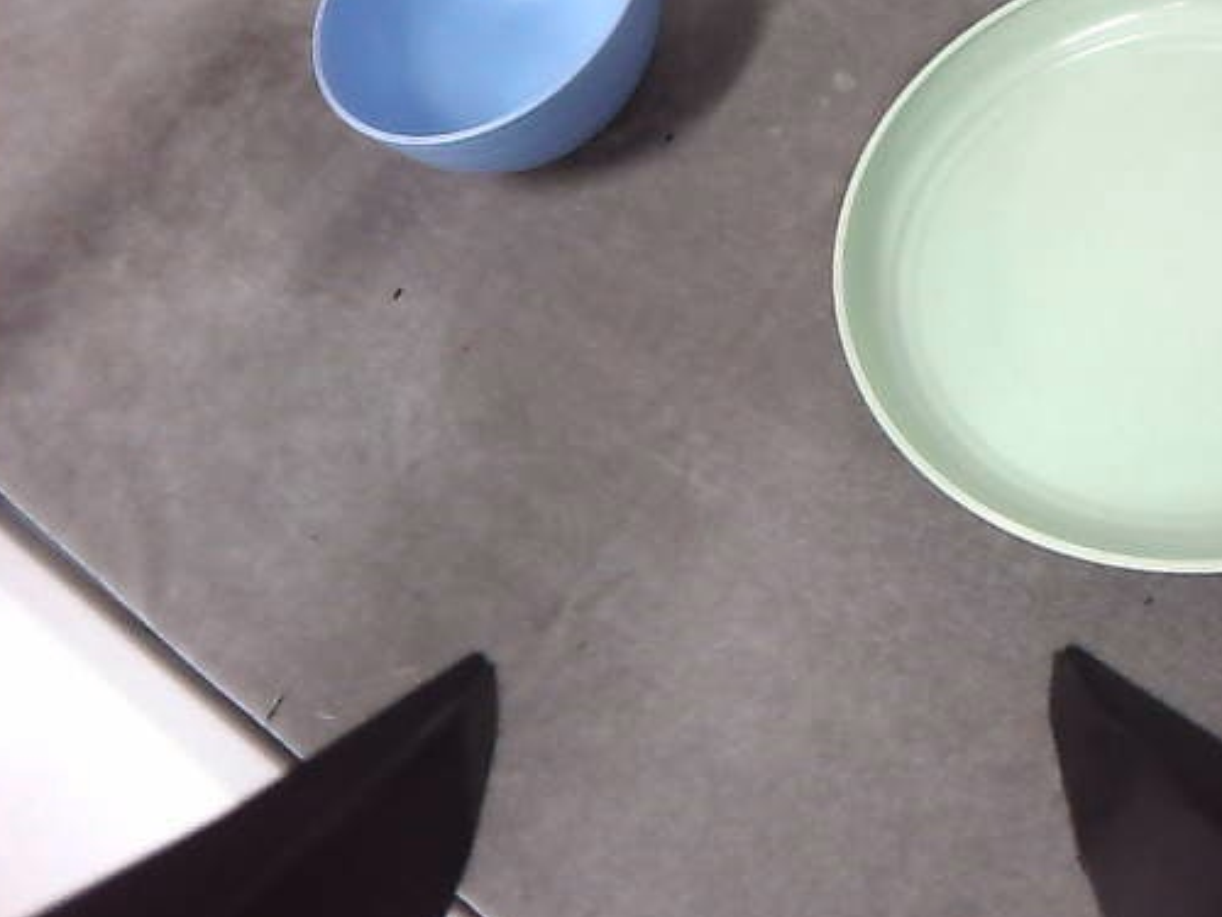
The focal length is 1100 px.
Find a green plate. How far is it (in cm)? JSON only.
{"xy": [1191, 255], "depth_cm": 33.8}
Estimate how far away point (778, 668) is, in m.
0.332
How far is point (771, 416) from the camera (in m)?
0.363
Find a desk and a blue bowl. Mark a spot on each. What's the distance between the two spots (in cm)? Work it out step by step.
Desk: at (658, 548), depth ≈ 35.7 cm
Blue bowl: at (490, 3), depth ≈ 44.9 cm
Offset across the image ≈ 22.5 cm
Depth offset = 44.9 - 35.7 = 9.2 cm
Straight-line distance = √(offset across the image² + depth offset²) = √(22.5² + 9.2²) = 24.3 cm
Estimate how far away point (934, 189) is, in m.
0.363
